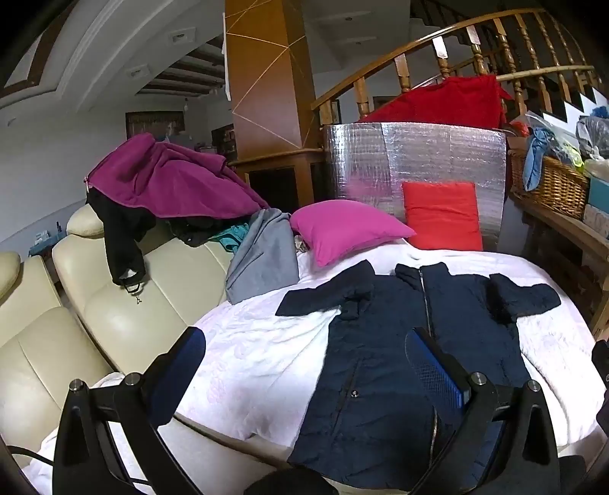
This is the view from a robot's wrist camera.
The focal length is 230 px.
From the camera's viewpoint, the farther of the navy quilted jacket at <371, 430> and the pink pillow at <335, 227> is the pink pillow.
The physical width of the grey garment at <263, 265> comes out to 0.230 m.
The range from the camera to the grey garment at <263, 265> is 0.806 m.
